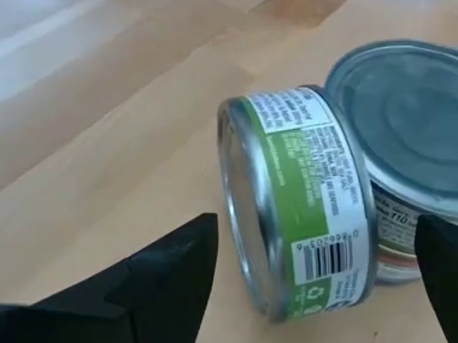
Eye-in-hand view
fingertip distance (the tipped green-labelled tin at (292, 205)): 9mm
